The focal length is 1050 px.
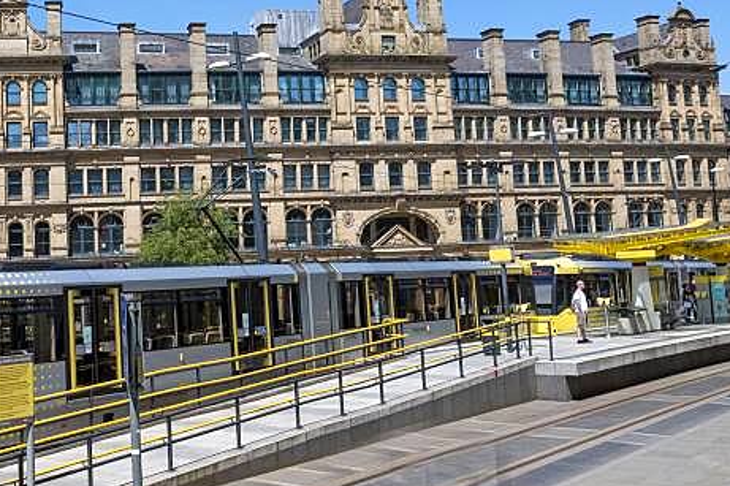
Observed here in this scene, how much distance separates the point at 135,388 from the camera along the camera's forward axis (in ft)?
29.9

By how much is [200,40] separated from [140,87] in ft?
17.3

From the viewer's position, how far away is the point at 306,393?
2475 cm

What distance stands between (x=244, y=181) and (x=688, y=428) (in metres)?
49.6

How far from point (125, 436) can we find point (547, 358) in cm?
1421

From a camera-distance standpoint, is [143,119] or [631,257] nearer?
[631,257]

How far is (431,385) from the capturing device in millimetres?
24378

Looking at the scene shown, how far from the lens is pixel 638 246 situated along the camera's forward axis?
47926mm

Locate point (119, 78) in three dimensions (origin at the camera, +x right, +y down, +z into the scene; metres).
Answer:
(-16.14, -10.83, 67.46)

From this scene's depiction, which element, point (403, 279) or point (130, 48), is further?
point (130, 48)

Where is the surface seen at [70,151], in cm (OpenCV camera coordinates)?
(-1867, -577, 6489)

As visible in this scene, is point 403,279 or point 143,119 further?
point 143,119

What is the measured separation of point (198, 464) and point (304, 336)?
10.5 metres

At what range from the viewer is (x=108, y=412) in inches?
826

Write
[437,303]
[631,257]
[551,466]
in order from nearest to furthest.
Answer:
[551,466]
[437,303]
[631,257]

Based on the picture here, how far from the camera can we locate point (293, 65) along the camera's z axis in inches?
2793

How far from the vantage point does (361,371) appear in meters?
28.0

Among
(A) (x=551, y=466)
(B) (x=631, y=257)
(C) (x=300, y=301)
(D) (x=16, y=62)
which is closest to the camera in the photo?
(A) (x=551, y=466)

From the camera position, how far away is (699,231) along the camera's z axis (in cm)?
5432

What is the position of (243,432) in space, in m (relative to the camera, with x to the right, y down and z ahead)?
(-2.29, 3.52, 19.83)

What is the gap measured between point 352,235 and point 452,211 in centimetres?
737

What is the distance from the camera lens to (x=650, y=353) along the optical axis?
32.5 meters

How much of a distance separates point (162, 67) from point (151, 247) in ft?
62.0
